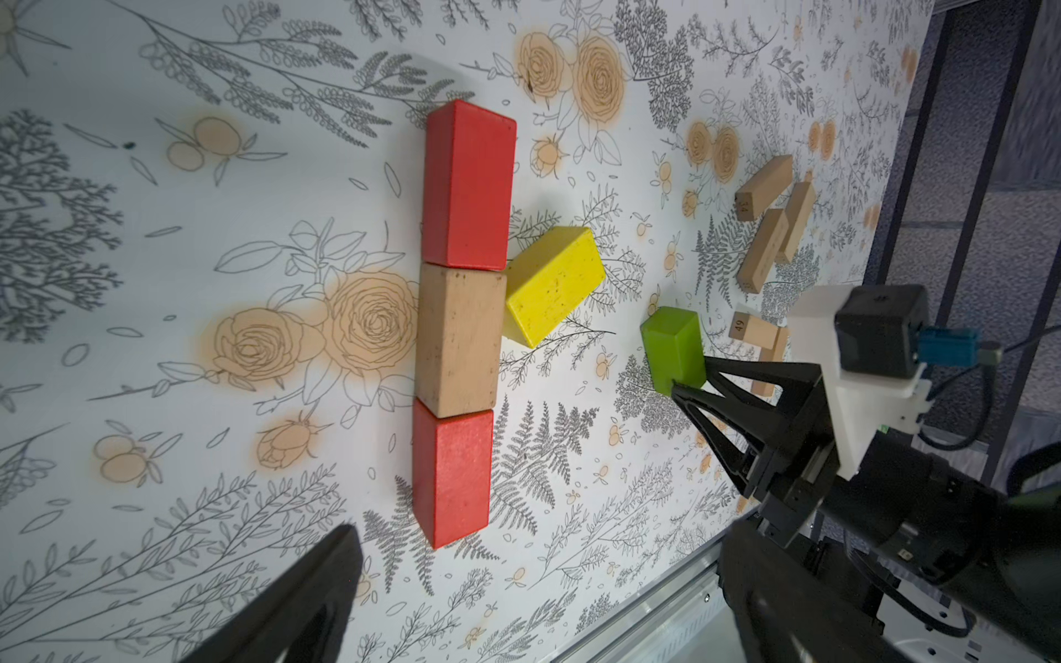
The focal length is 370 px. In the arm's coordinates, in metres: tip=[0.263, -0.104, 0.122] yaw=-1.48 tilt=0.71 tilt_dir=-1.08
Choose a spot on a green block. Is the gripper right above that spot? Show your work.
Green block: at (668, 330)
Spot straight below the gripper: (396, 405)
Gap right in the picture: about 0.183 m
Gap up in the picture: about 0.013 m
Picture right, in the arm's axes = (cos(yaw), sin(yaw)) = (cos(-1.48), sin(-1.48)) = (0.091, -0.996)
Picture up, in the arm's axes = (-sin(yaw), cos(yaw)) = (0.996, 0.091)
Move = gap right * picture right + gap up * picture up = 0.183 * (0.091, -0.996) + 0.013 * (0.996, 0.091) = (0.030, -0.181) m
Goal = tip + move = (0.263, -0.104) + (0.030, -0.181) = (0.293, -0.285) m
Distance to move = sqrt(0.030^2 + (-0.181)^2) = 0.183 m
Lined up (within 0.02 m)? 0.183 >= 0.02, so no
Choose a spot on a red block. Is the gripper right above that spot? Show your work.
Red block: at (469, 159)
Spot straight below the gripper: (396, 405)
Gap right in the picture: about 0.025 m
Gap up in the picture: about 0.099 m
Picture right, in the arm's axes = (cos(yaw), sin(yaw)) = (cos(-1.48), sin(-1.48)) = (0.091, -0.996)
Picture up, in the arm's axes = (-sin(yaw), cos(yaw)) = (0.996, 0.091)
Move = gap right * picture right + gap up * picture up = 0.025 * (0.091, -0.996) + 0.099 * (0.996, 0.091) = (0.101, -0.016) m
Goal = tip + move = (0.263, -0.104) + (0.101, -0.016) = (0.364, -0.120) m
Distance to move = sqrt(0.101^2 + (-0.016)^2) = 0.102 m
Lined up (within 0.02 m)? 0.102 >= 0.02, so no
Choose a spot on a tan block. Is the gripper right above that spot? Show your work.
Tan block: at (462, 295)
Spot straight below the gripper: (396, 405)
Gap right in the picture: about 0.020 m
Gap up in the picture: about 0.050 m
Picture right, in the arm's axes = (cos(yaw), sin(yaw)) = (cos(-1.48), sin(-1.48)) = (0.091, -0.996)
Picture up, in the arm's axes = (-sin(yaw), cos(yaw)) = (0.996, 0.091)
Move = gap right * picture right + gap up * picture up = 0.020 * (0.091, -0.996) + 0.050 * (0.996, 0.091) = (0.052, -0.015) m
Goal = tip + move = (0.263, -0.104) + (0.052, -0.015) = (0.315, -0.119) m
Distance to move = sqrt(0.052^2 + (-0.015)^2) = 0.054 m
Lined up (within 0.02 m)? 0.054 >= 0.02, so no
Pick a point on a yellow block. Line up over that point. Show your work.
Yellow block: at (554, 274)
Spot straight below the gripper: (396, 405)
Gap right in the picture: about 0.068 m
Gap up in the picture: about 0.056 m
Picture right, in the arm's axes = (cos(yaw), sin(yaw)) = (cos(-1.48), sin(-1.48)) = (0.091, -0.996)
Picture up, in the arm's axes = (-sin(yaw), cos(yaw)) = (0.996, 0.091)
Move = gap right * picture right + gap up * picture up = 0.068 * (0.091, -0.996) + 0.056 * (0.996, 0.091) = (0.062, -0.063) m
Goal = tip + move = (0.263, -0.104) + (0.062, -0.063) = (0.325, -0.167) m
Distance to move = sqrt(0.062^2 + (-0.063)^2) = 0.088 m
Lined up to begin with (within 0.02 m)? 0.088 >= 0.02, so no
